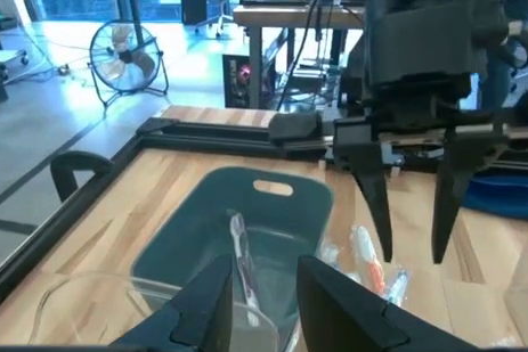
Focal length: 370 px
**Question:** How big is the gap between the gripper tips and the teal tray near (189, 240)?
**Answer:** 290 millimetres from the fingertips.

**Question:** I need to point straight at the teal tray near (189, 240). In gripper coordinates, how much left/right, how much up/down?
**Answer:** Move 60 millimetres left and 111 millimetres down.

